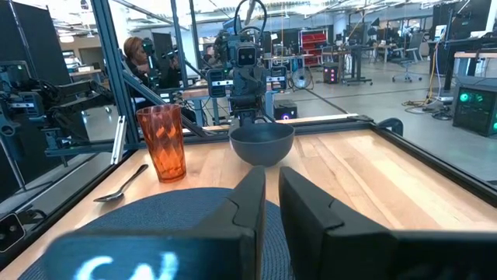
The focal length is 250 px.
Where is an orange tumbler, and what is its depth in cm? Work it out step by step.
Pixel: (161, 142)
Endpoints: (158, 105), (164, 182)
Apparent size = sqrt((164 - 158)^2 + (182 - 105)^2) = 77 px
Physical size: about 16.9 cm
Depth = focal length * physical size / apparent size = 250 * 16.9 / 77 = 54.9 cm
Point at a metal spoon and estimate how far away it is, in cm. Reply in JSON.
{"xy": [120, 190], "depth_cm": 51.8}
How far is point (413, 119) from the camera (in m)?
2.895
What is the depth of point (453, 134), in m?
2.434
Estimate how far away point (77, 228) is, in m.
0.424
